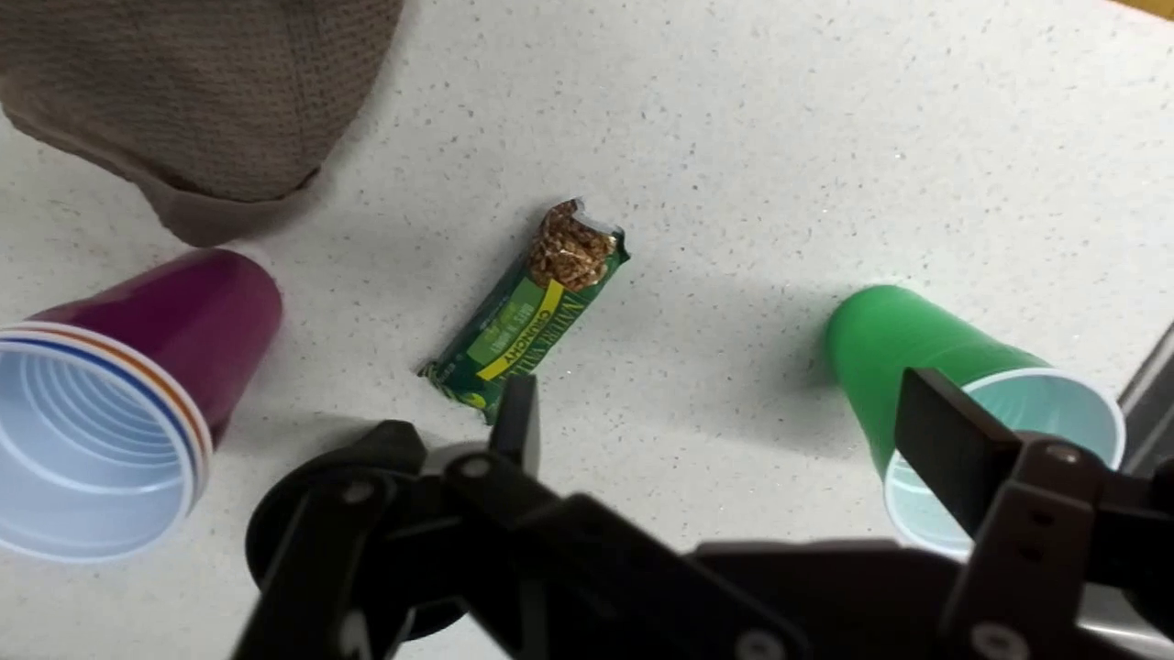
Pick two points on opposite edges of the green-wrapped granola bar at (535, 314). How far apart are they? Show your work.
True size: about 4.1 cm
Endpoints: (497, 283), (561, 335)
Size in the image = sqrt((561 - 497)^2 + (335 - 283)^2) = 82 px
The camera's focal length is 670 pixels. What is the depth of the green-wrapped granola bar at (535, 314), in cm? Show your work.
Distance from the camera = focal length * true size / size in the image = 670 * 4.1 / 82 = 33.5 cm
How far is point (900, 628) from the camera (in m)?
0.08
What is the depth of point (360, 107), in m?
0.31
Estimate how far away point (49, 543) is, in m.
0.24
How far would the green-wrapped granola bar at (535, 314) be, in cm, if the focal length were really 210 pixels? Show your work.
Distance from the camera = focal length * true size / size in the image = 210 * 4.1 / 82 = 10.5 cm
